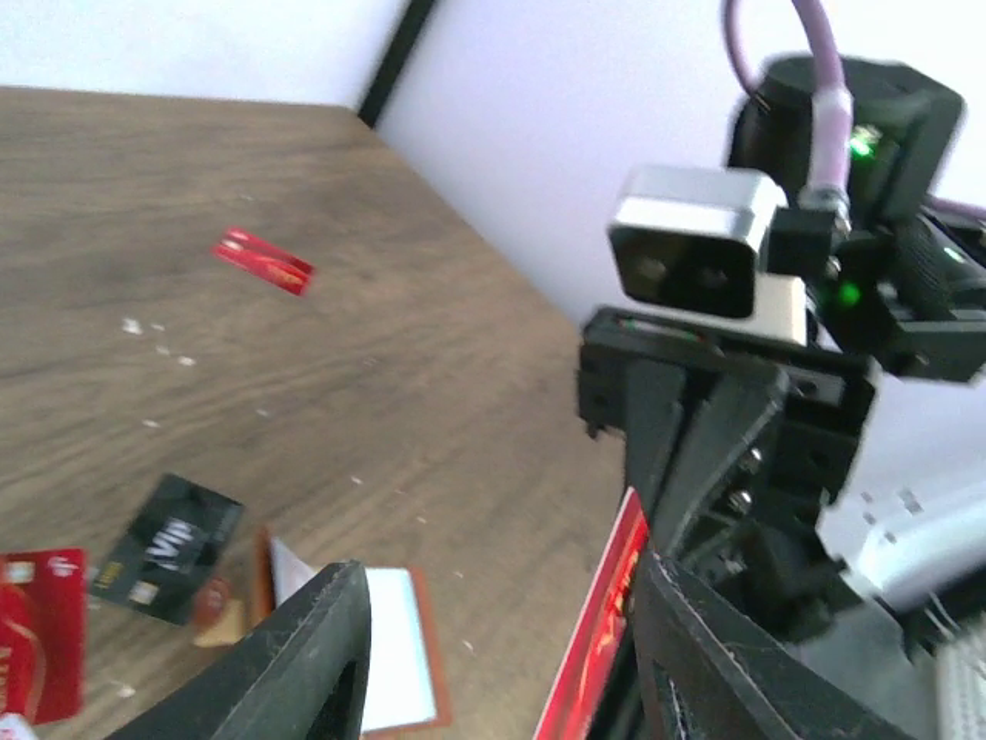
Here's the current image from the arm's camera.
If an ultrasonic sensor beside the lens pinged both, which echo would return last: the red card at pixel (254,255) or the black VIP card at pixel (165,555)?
The red card.
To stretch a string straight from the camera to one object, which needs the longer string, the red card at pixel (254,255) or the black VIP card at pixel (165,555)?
The red card.
